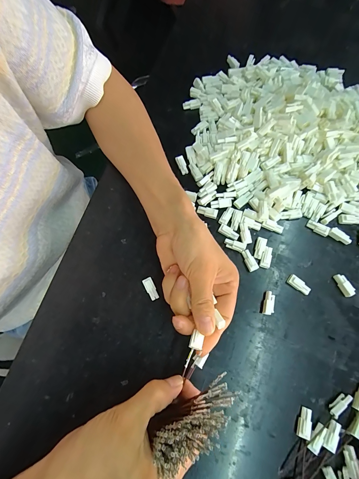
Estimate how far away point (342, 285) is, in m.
0.266
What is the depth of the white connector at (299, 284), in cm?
27.4
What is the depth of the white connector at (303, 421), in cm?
23.4
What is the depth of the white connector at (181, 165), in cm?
32.2
